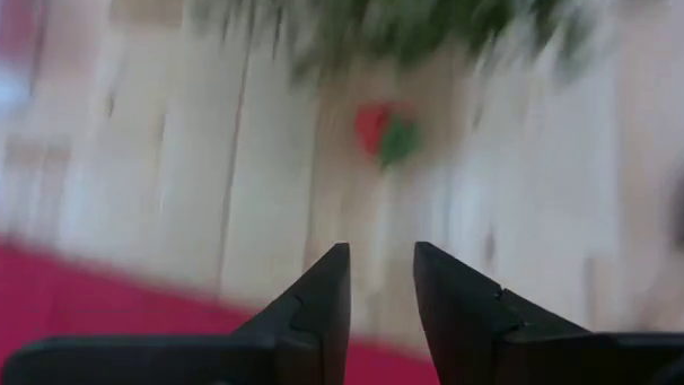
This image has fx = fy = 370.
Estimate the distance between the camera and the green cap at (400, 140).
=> ~20.9 cm
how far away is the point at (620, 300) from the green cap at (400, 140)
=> ~14.7 cm
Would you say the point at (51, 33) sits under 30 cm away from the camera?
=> yep
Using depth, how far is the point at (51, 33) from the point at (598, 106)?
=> ~33.0 cm
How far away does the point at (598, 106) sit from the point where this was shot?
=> ~21.1 cm
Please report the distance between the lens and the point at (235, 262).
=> ~20.1 cm
